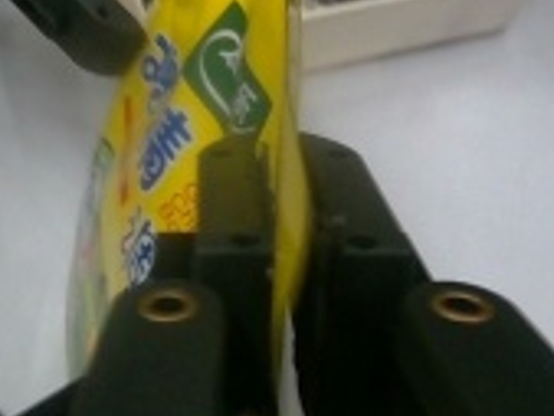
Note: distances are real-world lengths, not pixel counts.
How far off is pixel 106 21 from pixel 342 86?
0.645 ft

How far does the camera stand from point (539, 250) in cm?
31.6

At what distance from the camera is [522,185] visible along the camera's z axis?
1.097ft

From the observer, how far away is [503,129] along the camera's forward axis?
352mm

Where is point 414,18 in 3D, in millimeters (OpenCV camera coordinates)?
(64, -89, 337)

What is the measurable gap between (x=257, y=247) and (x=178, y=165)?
0.176 ft

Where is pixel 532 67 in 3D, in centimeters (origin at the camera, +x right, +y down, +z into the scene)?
(13.0, -7.3, 37.8)

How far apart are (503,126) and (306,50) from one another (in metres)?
0.102

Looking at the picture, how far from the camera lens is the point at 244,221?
83 millimetres

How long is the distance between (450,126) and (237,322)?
0.288 metres

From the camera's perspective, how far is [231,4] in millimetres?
122

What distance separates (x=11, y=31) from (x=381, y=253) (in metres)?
0.322

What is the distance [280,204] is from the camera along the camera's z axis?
0.088 meters

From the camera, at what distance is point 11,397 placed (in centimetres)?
25.4

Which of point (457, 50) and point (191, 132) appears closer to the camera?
point (191, 132)

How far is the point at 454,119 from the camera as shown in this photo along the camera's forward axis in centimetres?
35.1

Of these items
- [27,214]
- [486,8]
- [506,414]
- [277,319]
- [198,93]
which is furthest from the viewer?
[486,8]

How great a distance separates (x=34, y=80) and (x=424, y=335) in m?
0.303

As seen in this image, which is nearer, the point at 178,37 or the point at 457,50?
the point at 178,37

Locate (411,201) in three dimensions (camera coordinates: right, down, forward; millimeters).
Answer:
(58, -4, 322)

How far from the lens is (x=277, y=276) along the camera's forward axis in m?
0.081

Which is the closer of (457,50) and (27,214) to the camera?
(27,214)

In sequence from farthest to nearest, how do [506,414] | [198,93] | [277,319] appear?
1. [198,93]
2. [277,319]
3. [506,414]
